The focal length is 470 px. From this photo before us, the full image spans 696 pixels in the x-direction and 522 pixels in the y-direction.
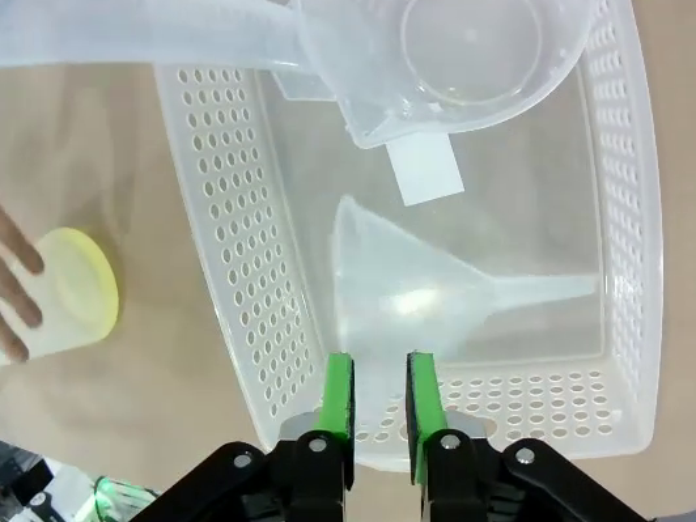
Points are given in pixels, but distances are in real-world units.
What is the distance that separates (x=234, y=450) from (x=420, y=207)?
7.84 inches

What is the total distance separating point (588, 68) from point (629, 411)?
0.596 feet

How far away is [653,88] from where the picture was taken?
0.21 meters

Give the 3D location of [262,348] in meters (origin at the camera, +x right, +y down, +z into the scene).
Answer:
(-0.050, 0.050, 0.267)

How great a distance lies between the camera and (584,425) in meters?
0.21

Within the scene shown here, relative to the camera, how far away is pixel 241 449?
0.10 m

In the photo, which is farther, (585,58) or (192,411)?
(192,411)

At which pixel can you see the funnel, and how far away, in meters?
[400,295], 0.293 meters

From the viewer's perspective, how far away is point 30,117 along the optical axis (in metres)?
0.36

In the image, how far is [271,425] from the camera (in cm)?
26.5

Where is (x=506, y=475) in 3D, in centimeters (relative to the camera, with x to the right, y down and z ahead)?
(3.4, 4.7, 9.2)

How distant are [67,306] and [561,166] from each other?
439 mm

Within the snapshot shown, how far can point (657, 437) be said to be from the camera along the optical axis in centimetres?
26.2

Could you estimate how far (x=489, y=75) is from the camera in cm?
23.6

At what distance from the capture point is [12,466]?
1.46m

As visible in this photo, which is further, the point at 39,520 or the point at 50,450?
the point at 39,520

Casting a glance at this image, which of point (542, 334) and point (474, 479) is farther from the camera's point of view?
point (542, 334)

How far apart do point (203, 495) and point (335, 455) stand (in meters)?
0.03
